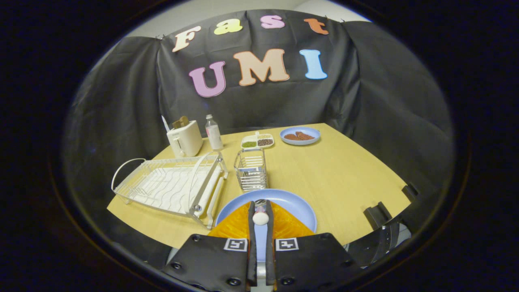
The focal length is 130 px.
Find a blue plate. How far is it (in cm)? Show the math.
Location: (309, 131)
Edges: (280, 136), (320, 136)
Apparent size = 320 − 280 = 40 px
Real size ≈ 20.3 cm
Distance = focal length × real size ÷ apparent size = 130 × 20.3 ÷ 40 = 66.0 cm
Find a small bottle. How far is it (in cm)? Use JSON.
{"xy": [211, 126], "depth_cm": 58.4}
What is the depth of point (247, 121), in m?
0.951
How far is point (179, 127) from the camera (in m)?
0.585
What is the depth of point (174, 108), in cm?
88.3
